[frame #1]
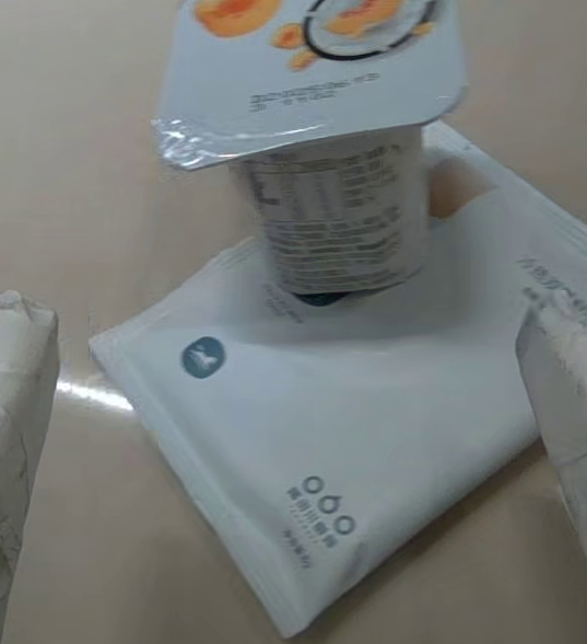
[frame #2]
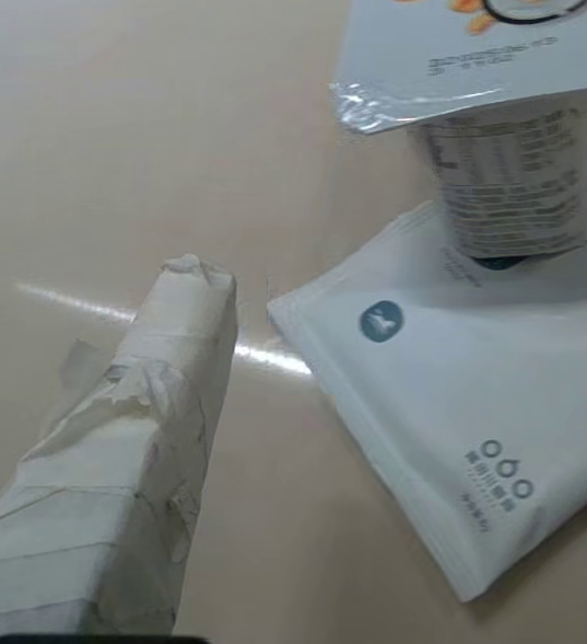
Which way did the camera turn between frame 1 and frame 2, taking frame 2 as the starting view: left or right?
right
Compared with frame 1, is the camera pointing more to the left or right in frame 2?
left
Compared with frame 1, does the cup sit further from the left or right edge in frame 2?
left
